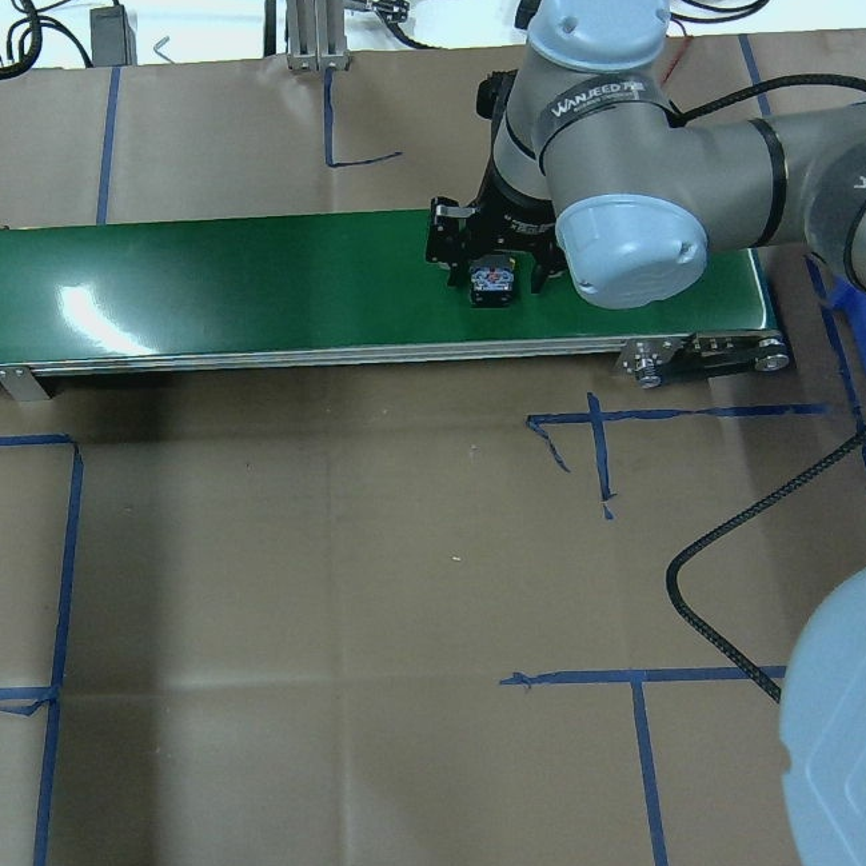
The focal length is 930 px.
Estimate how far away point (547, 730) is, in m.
0.766
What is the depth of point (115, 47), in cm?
120.1
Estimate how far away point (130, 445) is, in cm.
89.0
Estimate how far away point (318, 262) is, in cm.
88.1
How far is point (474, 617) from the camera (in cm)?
80.4
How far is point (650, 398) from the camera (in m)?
0.876
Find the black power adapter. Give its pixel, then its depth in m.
(112, 34), 1.212 m
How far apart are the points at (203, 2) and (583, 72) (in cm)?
84.0
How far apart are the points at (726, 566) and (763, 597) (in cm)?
3.9
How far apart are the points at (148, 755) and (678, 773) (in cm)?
42.9
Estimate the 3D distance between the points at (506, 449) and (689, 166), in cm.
38.6
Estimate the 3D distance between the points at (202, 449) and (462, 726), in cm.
34.0
